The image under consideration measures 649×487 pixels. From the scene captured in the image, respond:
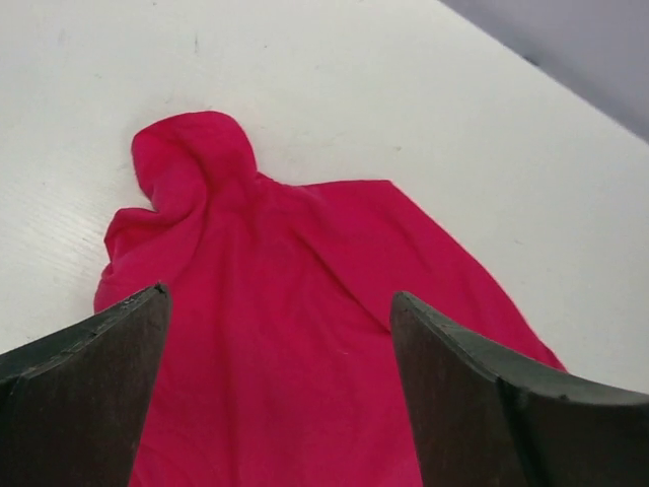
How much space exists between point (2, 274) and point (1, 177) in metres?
0.074

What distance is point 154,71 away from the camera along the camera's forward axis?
0.367 m

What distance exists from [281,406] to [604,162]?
0.470 m

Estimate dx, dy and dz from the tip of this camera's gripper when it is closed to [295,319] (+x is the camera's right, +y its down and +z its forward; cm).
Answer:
(-1.0, 4.7, 23.4)

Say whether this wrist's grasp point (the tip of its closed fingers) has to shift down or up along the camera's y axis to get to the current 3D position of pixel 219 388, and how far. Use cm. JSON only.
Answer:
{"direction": "down", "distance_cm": 9.9}

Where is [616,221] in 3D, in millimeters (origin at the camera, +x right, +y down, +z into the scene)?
(341, -26, 537)

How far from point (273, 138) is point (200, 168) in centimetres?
7.6

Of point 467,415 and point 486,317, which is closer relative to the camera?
point 467,415

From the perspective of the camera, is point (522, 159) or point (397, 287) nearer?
point (397, 287)

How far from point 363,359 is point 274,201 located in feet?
0.537

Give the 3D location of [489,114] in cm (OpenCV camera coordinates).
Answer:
(17.8, -14.0, 49.0)

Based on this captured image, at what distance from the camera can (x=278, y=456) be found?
360 millimetres

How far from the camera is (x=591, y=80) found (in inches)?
21.08

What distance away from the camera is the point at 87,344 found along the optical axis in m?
0.090

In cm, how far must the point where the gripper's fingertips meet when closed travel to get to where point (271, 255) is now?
23.5

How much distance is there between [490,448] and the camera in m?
0.076

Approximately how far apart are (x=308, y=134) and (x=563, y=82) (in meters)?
0.335

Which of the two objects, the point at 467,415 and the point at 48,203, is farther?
the point at 48,203

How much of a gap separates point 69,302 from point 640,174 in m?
0.642

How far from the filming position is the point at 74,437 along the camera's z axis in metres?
0.085

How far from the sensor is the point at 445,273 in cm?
44.0

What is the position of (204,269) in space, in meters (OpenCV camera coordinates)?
(-0.100, 0.021, 0.357)

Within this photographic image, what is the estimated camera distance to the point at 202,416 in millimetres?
343

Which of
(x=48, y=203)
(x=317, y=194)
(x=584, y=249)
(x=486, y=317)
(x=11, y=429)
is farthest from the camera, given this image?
(x=584, y=249)

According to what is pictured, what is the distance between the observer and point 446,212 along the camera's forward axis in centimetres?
45.3

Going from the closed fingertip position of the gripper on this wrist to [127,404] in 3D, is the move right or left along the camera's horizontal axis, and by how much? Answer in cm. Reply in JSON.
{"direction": "left", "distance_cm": 3.6}

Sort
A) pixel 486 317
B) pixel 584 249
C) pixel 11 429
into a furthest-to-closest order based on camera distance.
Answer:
pixel 584 249
pixel 486 317
pixel 11 429
